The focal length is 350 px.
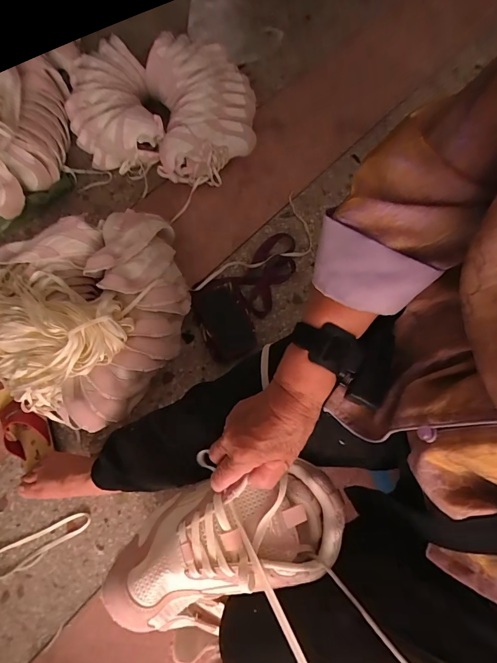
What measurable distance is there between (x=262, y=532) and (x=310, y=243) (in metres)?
0.705

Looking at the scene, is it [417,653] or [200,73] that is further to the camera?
[200,73]

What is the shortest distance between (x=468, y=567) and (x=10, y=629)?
0.772 m

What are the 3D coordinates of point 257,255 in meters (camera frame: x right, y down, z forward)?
(0.022, -0.183, 0.856)

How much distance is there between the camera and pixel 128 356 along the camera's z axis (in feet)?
2.067

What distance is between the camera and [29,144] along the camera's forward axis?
851mm

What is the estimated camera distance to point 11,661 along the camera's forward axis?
614mm

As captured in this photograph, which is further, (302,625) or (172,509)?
(172,509)

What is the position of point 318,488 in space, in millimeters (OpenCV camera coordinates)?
(69, 156, 352)

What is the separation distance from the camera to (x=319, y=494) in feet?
1.151

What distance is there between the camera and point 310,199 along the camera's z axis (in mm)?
939

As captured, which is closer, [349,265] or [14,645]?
[349,265]

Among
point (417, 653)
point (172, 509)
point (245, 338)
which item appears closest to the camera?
point (417, 653)

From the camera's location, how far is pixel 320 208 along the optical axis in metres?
0.921

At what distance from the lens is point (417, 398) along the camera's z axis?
26.9 cm

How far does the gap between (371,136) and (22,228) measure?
3.135 feet

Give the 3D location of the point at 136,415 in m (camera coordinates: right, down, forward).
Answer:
(-0.234, 0.176, 0.740)

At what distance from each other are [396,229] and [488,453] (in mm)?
167

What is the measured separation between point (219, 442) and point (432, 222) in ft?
0.834

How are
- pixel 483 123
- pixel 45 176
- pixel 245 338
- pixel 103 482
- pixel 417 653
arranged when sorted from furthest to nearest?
1. pixel 45 176
2. pixel 245 338
3. pixel 103 482
4. pixel 417 653
5. pixel 483 123

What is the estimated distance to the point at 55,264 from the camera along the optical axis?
0.717m

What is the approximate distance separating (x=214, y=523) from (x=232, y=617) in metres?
0.102

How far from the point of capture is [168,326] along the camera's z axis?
0.675m
